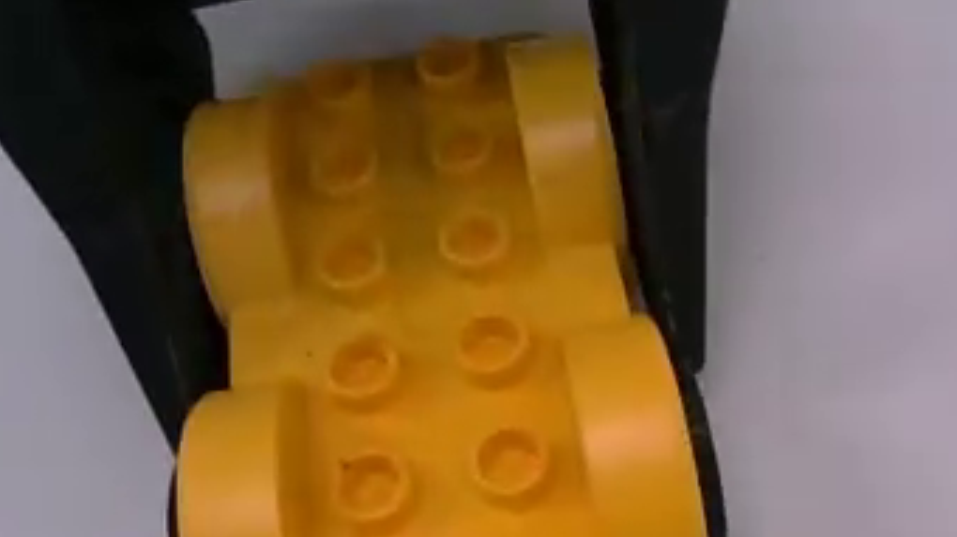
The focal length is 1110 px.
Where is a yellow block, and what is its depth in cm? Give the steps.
Position in the image: (446, 428)
Edge pixels: (188, 423), (633, 309)
Span in the image = √((633 − 188)² + (423 − 309)²) = 459 px
Real span ≈ 5.4 cm
Distance from the camera = focal length × real span / span in the image = 1110 × 5.4 / 459 = 13.1 cm
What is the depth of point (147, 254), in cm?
13.4
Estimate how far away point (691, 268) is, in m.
0.142
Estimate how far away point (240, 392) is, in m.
0.130
